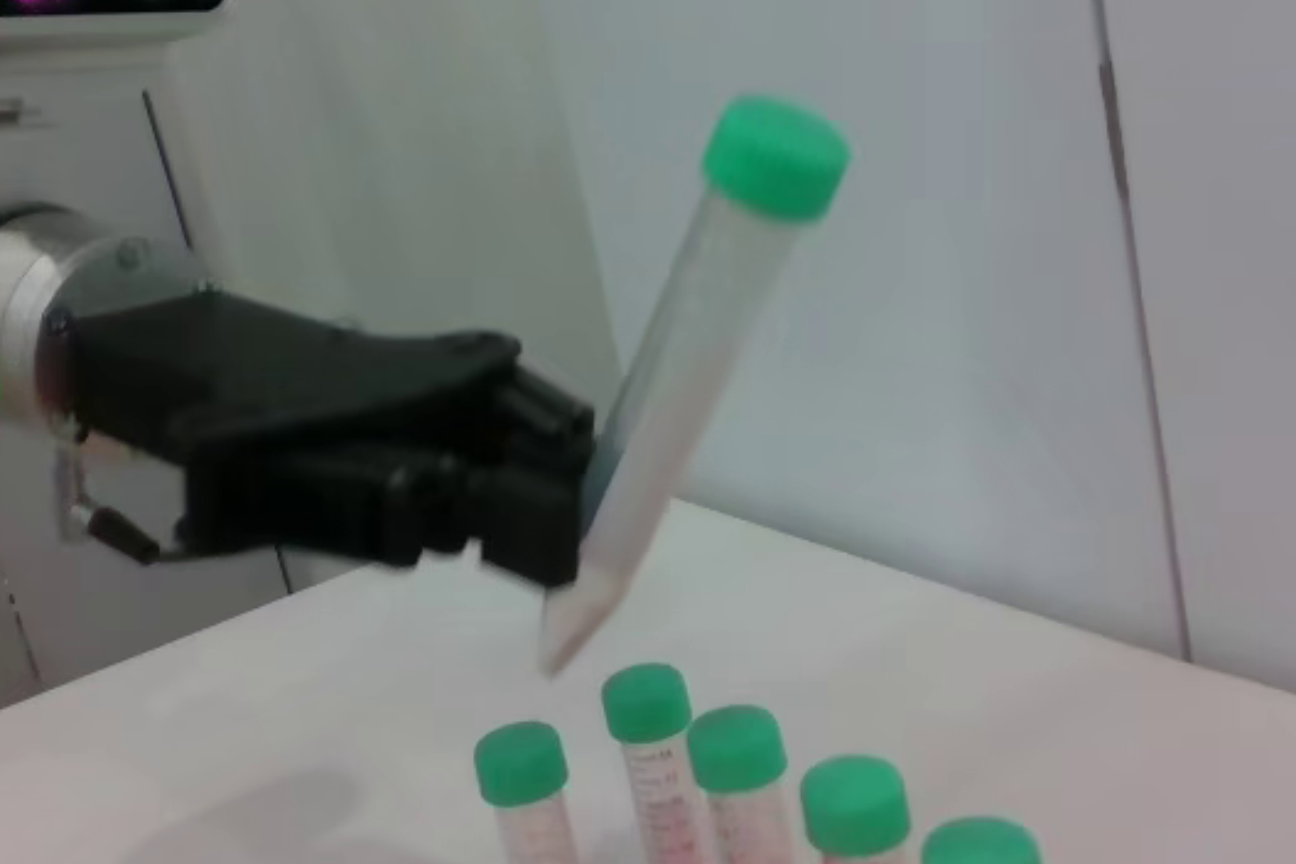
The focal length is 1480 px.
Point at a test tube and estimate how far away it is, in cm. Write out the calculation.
Location: (735, 744)
Edge pixels: (712, 815), (784, 801)
Size in pixels = √((784 − 712)² + (815 − 801)²) = 73 px
Real size ≈ 1.5 cm
Distance = focal length × real size ÷ size in pixels = 1480 × 1.5 ÷ 73 = 30.4 cm
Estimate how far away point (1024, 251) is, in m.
0.592
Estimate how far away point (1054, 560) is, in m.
0.632
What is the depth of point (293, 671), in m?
0.746
